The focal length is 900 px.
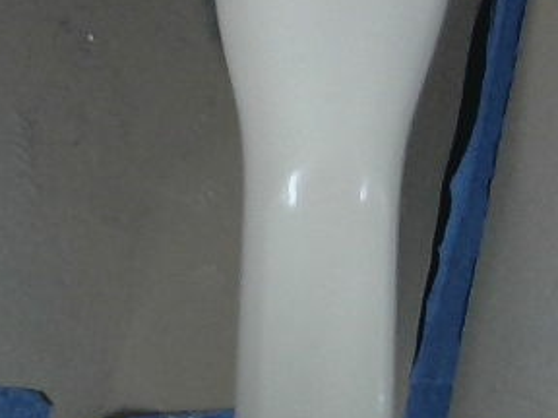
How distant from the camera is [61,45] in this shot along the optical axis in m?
0.18

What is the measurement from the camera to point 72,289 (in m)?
0.19

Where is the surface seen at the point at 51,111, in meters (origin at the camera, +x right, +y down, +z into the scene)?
(-0.046, -0.020, 0.179)

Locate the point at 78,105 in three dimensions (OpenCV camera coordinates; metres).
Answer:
(-0.040, -0.021, 0.180)

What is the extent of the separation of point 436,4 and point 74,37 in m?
0.08

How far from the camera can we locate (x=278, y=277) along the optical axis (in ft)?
0.42

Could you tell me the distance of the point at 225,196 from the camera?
0.19 meters

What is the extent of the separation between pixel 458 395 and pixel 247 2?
0.11m

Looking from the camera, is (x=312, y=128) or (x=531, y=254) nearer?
(x=312, y=128)

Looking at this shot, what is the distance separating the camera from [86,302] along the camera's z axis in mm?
188

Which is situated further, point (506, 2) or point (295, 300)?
point (506, 2)

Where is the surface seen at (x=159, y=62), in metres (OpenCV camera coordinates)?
(-0.024, -0.029, 0.180)

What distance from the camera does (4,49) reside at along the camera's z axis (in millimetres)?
176

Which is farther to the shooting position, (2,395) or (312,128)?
(2,395)

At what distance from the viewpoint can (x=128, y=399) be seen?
193 millimetres

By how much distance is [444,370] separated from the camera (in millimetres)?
200

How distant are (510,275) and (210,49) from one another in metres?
0.08

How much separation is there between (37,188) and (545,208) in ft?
0.35

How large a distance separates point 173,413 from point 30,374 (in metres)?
0.03

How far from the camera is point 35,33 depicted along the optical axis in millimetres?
176

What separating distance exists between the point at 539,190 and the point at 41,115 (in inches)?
4.13
